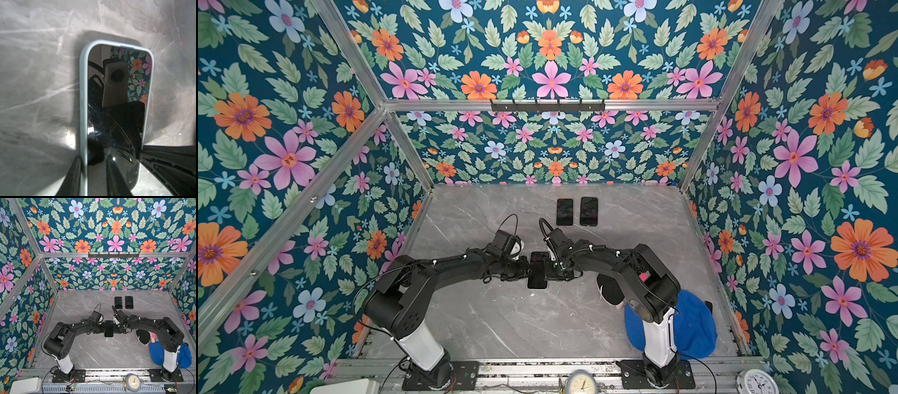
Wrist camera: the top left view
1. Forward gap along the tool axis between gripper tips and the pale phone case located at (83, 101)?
13 millimetres
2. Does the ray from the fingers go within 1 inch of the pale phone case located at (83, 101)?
No
